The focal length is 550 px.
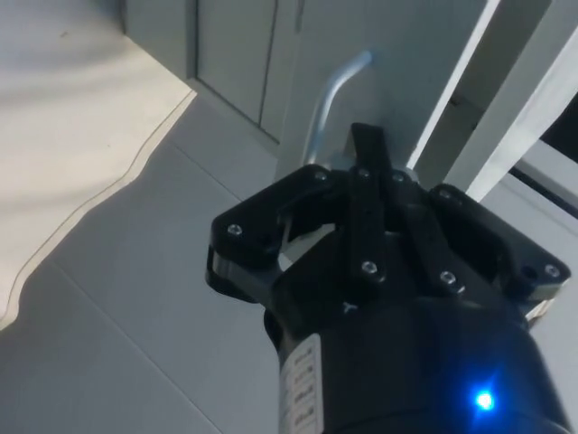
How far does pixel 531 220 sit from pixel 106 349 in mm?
972

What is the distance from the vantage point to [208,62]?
455 mm

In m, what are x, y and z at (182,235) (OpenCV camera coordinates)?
(-0.259, 0.021, 1.318)

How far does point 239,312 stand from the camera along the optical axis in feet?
4.083

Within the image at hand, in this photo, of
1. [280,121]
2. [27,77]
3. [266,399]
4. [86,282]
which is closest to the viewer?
[280,121]

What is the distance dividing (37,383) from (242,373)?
0.472 meters

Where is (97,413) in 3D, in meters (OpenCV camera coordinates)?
(-0.423, 0.410, 1.217)

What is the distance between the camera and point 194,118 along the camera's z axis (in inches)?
55.57

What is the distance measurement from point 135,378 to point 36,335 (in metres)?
0.268

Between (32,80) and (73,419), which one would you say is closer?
(32,80)

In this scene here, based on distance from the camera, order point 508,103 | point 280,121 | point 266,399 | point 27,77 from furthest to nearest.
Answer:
point 266,399 > point 27,77 > point 280,121 > point 508,103

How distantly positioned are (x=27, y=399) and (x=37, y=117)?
961 millimetres

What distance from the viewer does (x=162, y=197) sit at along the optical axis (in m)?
1.356

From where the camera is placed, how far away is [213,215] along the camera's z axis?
52.11 inches

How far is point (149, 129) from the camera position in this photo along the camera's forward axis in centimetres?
63.9

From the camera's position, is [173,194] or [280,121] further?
[173,194]

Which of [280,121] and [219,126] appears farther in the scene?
[219,126]

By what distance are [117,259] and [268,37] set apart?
1043 millimetres

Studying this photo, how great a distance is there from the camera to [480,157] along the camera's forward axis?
310mm

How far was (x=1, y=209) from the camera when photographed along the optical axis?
21.33 inches

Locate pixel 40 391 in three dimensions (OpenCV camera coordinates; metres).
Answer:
(-0.565, 0.371, 1.250)

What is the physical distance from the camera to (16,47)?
0.442 meters

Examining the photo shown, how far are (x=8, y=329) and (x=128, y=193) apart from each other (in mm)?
423
